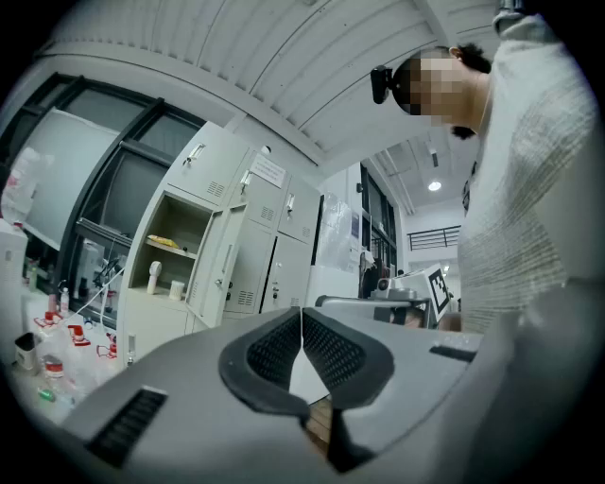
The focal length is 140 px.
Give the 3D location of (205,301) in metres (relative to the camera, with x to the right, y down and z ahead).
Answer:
(-0.323, 0.201, 0.404)

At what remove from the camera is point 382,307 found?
127mm

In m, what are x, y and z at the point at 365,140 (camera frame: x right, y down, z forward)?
(0.718, -1.148, 1.349)

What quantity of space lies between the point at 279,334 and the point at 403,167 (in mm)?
5242

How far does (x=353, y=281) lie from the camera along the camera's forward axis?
1147 mm

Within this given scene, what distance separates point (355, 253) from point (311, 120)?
77.21 inches

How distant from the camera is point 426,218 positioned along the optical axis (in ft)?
15.21

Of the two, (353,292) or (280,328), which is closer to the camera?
(280,328)

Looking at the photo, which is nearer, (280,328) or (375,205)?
(280,328)

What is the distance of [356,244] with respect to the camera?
2.24 metres

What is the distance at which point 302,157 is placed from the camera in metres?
1.70

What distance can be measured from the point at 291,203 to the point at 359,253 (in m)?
1.78

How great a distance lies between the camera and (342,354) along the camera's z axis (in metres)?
0.07

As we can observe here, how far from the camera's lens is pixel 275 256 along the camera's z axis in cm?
76.4

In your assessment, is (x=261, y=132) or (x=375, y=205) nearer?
(x=261, y=132)

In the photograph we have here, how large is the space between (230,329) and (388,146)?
192.4cm

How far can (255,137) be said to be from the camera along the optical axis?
1.27m

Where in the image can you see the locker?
[174, 254]
